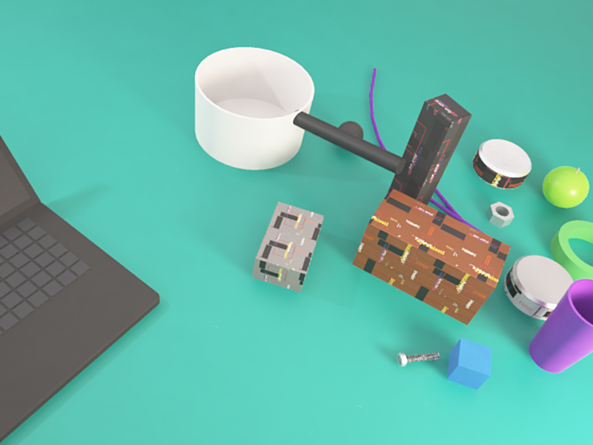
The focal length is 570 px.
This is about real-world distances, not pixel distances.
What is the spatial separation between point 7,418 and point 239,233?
1.104ft

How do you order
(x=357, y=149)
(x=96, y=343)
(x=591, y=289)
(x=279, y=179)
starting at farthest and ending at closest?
(x=279, y=179)
(x=357, y=149)
(x=591, y=289)
(x=96, y=343)

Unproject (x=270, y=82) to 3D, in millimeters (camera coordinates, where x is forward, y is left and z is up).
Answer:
(903, 41, 222)

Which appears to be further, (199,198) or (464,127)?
(199,198)

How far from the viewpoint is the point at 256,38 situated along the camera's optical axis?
1.056 metres

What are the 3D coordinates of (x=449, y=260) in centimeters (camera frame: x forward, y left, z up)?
(66.2, -17.8, -4.4)

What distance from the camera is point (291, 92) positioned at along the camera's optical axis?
890 mm

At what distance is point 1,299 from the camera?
0.620m

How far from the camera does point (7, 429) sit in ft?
1.757

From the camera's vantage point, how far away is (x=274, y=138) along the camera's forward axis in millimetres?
791

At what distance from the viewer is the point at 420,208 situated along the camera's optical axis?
711 millimetres

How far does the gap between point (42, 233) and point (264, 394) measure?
1.080 feet

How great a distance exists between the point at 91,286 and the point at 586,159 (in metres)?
0.821

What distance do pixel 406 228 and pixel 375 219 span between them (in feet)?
0.127

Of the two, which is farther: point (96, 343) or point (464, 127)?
point (464, 127)

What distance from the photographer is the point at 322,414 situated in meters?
0.605

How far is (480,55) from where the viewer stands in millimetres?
1145
